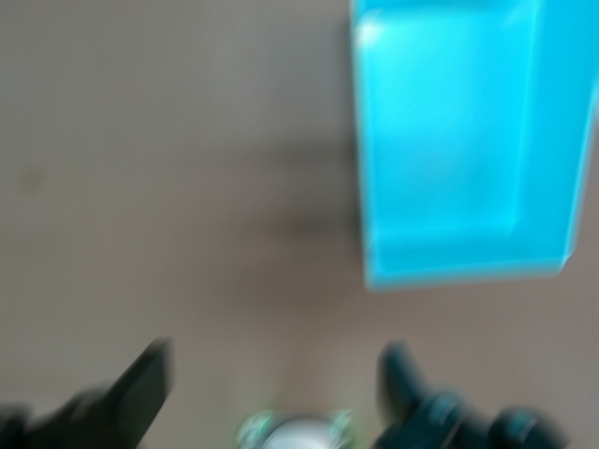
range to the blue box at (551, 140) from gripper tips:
44.9 centimetres
